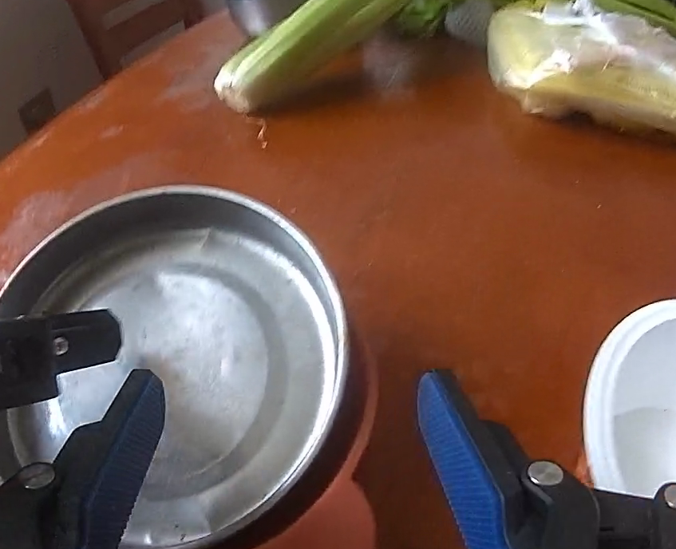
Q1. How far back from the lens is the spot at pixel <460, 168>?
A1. Estimated at 29.5 centimetres.

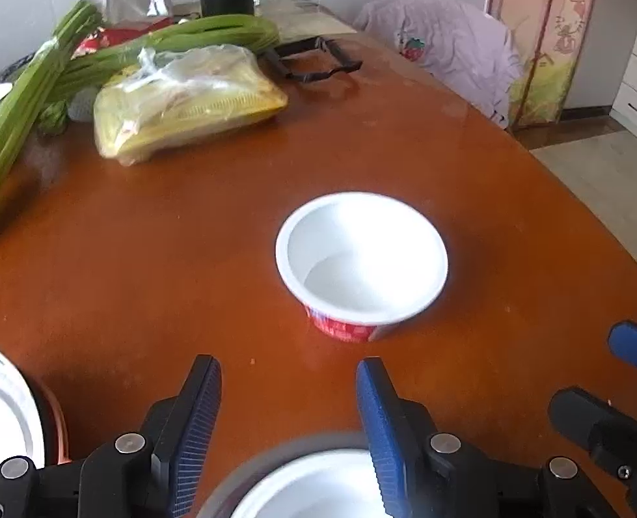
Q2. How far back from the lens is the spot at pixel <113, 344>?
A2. Estimated at 25.8 centimetres.

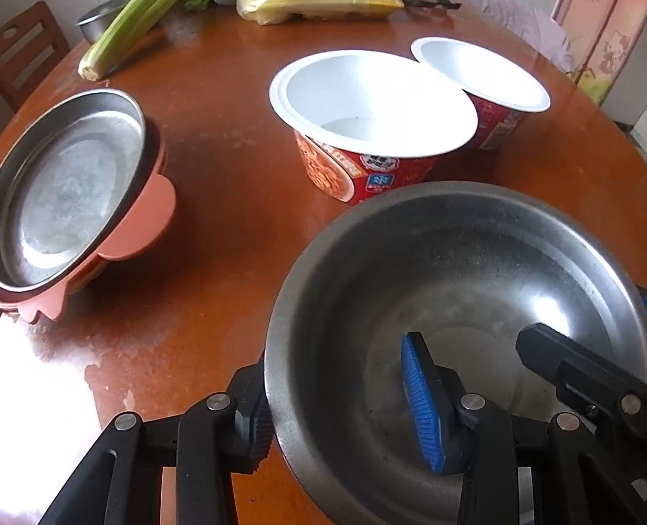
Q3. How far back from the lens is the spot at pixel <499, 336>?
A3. Estimated at 13.1 centimetres.

